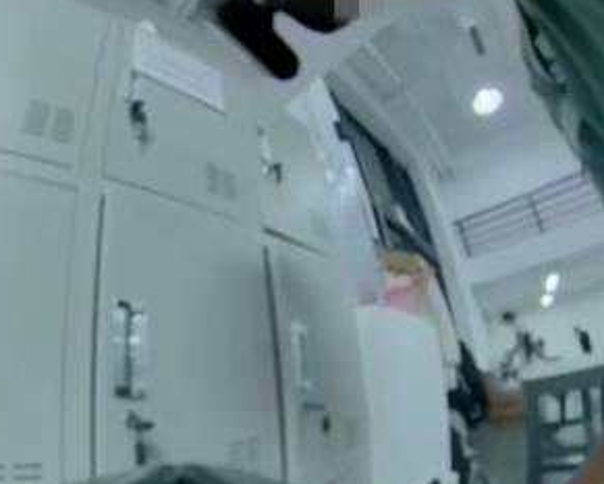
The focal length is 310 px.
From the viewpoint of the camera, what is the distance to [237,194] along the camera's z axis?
0.56 metres

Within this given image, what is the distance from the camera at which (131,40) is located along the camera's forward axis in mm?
526

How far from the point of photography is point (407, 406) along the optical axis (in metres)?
0.77

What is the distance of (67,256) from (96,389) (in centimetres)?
15.2

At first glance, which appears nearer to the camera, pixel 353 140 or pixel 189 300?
pixel 189 300

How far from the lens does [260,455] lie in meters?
0.37

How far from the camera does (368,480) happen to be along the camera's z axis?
22.50 inches

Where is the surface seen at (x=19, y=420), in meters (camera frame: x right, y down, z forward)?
(-0.241, 0.156, 0.168)

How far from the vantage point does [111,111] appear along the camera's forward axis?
41.0cm

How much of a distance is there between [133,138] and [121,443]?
0.42m

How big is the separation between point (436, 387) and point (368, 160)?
170.11 inches

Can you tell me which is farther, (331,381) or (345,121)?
(345,121)

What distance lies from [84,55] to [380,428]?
0.94 meters

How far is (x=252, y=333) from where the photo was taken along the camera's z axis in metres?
0.45

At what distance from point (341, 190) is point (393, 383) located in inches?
27.16

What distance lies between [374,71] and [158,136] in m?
5.03

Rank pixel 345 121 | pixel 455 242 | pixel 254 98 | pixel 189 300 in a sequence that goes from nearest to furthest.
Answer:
1. pixel 189 300
2. pixel 254 98
3. pixel 345 121
4. pixel 455 242

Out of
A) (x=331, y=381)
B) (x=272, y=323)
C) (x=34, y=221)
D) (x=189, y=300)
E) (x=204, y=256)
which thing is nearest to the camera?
(x=34, y=221)

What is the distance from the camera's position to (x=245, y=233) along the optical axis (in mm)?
533

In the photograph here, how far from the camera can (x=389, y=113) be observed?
5428 millimetres

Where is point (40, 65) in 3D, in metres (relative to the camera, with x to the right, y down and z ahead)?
(-0.351, -0.294, 0.342)

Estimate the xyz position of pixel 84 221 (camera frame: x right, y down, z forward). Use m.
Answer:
(-0.246, -0.035, 0.307)

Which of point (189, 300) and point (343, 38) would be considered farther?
point (343, 38)
